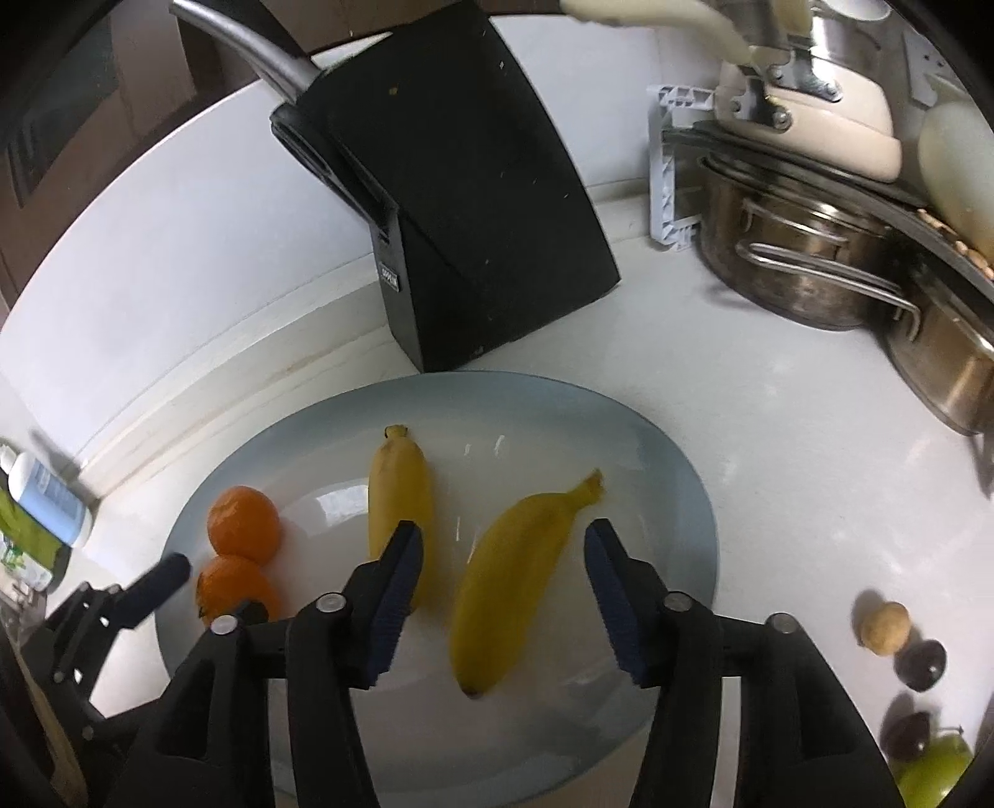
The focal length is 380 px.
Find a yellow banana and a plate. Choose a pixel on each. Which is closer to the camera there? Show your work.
Yellow banana: at (512, 562), depth ≈ 13.5 cm
Plate: at (498, 439), depth ≈ 20.3 cm
Compare the depths: 13.5 < 20.3
Closer to the camera: yellow banana
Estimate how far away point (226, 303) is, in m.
0.249
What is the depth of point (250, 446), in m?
0.215
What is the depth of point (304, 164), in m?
0.173
